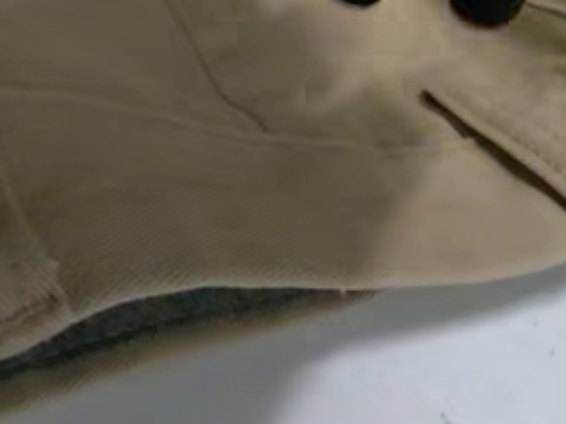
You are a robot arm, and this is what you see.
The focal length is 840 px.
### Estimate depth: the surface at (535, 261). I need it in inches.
It's about 7.0 inches away.

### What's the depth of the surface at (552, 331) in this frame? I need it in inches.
7.0 inches, roughly.

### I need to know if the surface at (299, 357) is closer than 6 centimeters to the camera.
No.

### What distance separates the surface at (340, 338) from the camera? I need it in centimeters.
It's 14.6 centimeters away.

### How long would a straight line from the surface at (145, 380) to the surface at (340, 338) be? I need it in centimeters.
It comes to 3.9 centimeters.

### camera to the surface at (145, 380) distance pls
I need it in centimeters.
12.0 centimeters, roughly.

